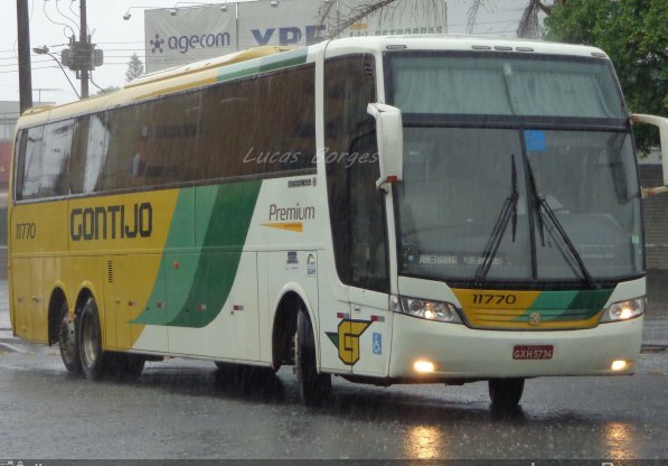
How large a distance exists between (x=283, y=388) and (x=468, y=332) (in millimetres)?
4691

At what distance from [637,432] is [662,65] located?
17275 millimetres

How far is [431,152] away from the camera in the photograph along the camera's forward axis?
1236 cm

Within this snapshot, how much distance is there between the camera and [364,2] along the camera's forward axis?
2606cm

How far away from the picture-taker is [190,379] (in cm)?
1813

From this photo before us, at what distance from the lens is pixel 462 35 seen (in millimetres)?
13353

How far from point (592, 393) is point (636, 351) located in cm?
249

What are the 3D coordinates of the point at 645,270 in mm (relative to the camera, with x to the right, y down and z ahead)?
(2648, 319, 12873)

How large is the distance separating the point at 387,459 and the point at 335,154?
3724mm

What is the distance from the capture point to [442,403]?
14289mm

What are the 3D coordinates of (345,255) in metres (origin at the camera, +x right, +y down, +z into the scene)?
(0.09, 0.19, 12.81)

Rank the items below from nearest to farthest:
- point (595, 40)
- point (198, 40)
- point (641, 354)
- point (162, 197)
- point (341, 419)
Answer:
1. point (341, 419)
2. point (162, 197)
3. point (641, 354)
4. point (595, 40)
5. point (198, 40)

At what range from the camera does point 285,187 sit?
13.9 meters

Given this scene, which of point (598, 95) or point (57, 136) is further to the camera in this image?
point (57, 136)

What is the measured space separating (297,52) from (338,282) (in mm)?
2375

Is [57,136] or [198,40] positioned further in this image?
[198,40]

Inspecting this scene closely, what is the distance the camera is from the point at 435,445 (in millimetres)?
10829

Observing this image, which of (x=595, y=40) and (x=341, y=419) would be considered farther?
(x=595, y=40)

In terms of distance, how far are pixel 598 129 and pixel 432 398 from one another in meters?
3.50

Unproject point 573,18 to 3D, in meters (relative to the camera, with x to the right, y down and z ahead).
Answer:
(4.31, -3.86, 27.23)

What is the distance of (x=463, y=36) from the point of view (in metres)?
13.3

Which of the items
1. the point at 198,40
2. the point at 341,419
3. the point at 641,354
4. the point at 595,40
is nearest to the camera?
the point at 341,419

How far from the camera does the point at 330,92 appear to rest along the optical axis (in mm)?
13176
